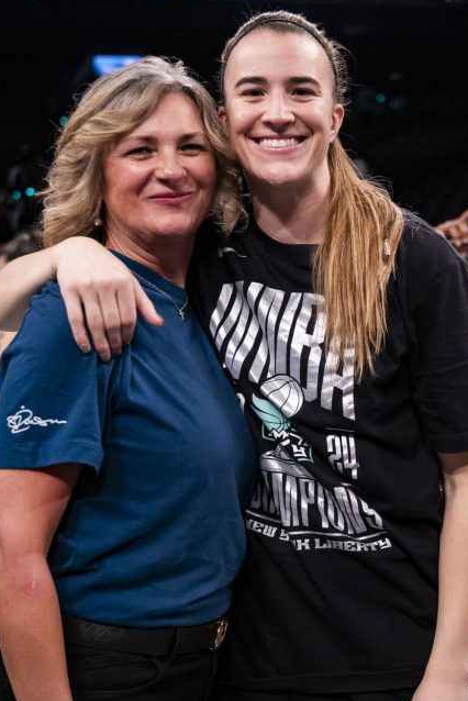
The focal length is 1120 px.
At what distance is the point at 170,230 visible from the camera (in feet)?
5.17

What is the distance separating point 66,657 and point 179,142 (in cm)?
72

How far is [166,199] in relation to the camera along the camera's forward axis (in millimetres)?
1575

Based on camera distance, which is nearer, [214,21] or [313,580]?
[313,580]

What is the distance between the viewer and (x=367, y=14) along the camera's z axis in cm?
2263

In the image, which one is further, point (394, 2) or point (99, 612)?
point (394, 2)

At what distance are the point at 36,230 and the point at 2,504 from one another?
88 cm

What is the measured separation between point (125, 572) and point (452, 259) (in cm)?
61

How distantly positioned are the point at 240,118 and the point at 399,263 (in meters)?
0.30

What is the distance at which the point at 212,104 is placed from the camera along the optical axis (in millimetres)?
1670

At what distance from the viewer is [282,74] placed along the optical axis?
1.59 metres

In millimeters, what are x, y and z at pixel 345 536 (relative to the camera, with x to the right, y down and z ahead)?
(153, 256, 1532)

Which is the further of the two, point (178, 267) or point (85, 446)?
point (178, 267)

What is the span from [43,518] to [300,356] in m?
0.42

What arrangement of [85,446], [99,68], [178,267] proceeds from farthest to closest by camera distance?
[99,68] → [178,267] → [85,446]

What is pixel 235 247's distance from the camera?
5.50ft

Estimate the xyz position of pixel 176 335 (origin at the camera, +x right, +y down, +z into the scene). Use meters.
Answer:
(-0.08, -0.02, 1.57)

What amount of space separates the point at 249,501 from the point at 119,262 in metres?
0.38

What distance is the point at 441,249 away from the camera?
1.54 metres

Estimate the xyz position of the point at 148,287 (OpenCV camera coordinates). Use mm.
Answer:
(-120, -89, 1593)

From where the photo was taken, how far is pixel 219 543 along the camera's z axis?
58.3 inches

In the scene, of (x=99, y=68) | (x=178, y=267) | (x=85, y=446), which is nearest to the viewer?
(x=85, y=446)

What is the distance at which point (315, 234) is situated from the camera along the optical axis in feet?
5.32
